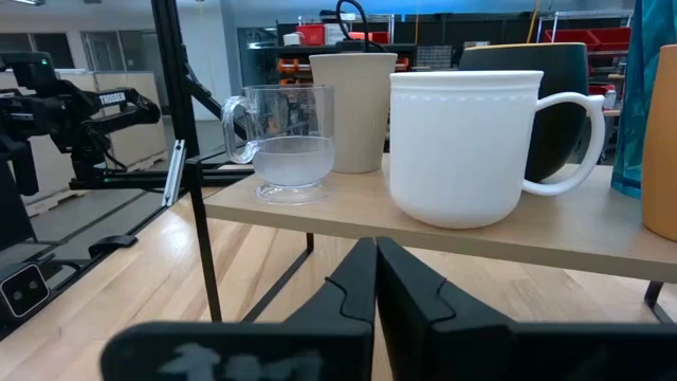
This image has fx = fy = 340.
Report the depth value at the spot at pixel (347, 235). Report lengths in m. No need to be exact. 0.23 m
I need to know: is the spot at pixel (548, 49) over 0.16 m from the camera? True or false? true
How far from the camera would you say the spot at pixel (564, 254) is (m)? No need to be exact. 0.19 m
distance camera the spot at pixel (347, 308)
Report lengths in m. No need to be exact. 0.06 m
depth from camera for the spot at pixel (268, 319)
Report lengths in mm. 351 mm
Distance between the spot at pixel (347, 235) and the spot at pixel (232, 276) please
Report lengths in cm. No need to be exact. 25 cm
